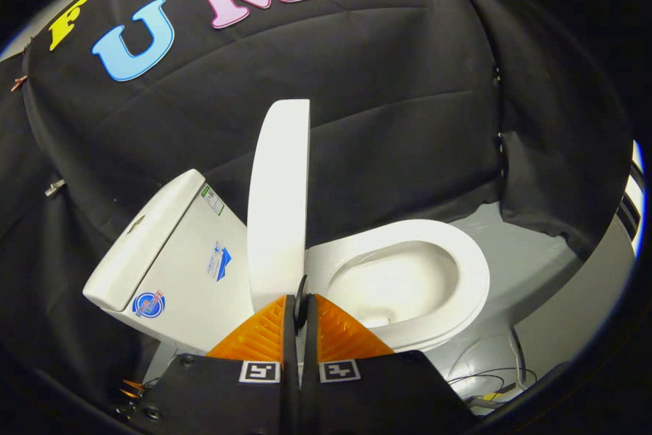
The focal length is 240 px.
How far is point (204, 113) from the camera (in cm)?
68.6
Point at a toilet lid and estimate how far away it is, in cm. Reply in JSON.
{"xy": [276, 221], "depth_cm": 13.9}
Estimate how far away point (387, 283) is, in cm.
56.9
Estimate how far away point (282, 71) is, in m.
0.625
